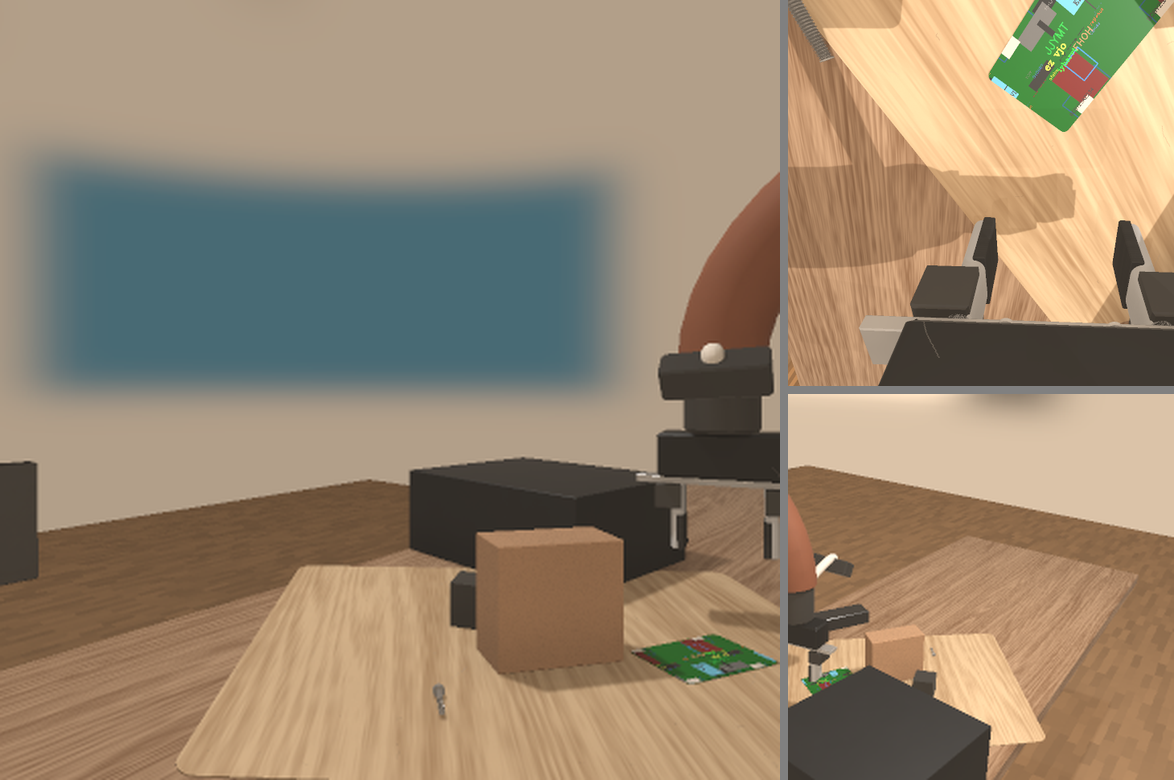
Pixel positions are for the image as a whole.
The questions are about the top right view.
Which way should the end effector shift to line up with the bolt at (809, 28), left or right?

left

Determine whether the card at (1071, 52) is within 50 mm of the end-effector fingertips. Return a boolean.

false

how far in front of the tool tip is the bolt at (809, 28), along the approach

The bolt at (809, 28): 5.2 cm.

